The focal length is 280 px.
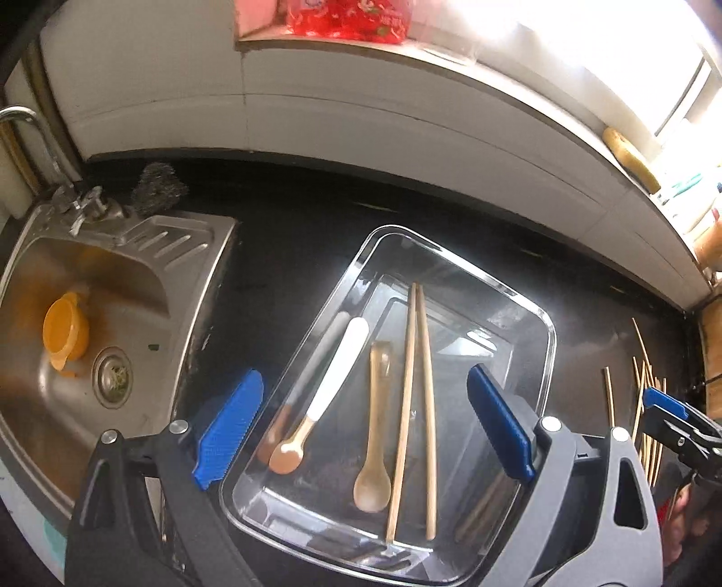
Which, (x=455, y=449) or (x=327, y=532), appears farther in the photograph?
(x=455, y=449)

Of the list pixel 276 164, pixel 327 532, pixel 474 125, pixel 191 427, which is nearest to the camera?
pixel 191 427

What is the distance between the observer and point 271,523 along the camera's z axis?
6.10 inches

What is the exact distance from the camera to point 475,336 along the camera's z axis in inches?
10.33

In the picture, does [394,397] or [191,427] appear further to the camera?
[394,397]

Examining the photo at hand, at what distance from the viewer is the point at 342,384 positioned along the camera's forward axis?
21.9 cm

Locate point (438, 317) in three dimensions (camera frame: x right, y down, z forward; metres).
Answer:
(0.076, 0.021, 0.262)

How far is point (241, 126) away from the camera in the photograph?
9.40 inches

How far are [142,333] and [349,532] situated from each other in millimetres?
262

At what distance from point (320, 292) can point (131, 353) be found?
0.206 m

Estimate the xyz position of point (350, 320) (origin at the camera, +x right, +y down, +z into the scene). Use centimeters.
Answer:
(-0.8, 2.1, 23.5)

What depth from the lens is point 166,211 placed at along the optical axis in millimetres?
255

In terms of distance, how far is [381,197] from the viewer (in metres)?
0.302

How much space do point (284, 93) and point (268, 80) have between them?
0.022m

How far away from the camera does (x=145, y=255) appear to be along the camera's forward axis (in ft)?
0.772

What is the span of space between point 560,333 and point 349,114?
14.03 inches

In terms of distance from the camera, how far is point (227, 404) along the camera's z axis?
0.279 feet

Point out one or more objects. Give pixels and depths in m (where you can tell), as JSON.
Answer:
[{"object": "steel scourer", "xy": [158, 185], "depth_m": 0.222}, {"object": "wooden spoon", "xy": [377, 420], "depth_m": 0.212}, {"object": "white tiled ledge", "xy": [406, 113], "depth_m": 0.215}, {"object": "clear plastic tray", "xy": [536, 316]}, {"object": "orange cup", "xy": [65, 337]}, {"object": "white-handled spoon", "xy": [334, 379], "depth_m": 0.211}]
